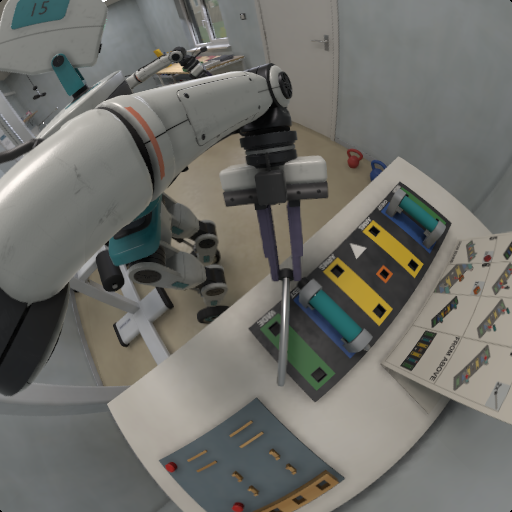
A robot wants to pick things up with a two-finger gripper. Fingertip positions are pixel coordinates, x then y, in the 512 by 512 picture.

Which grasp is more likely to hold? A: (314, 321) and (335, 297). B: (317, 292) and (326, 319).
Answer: A

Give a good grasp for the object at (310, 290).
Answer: [[320, 325], [340, 304]]

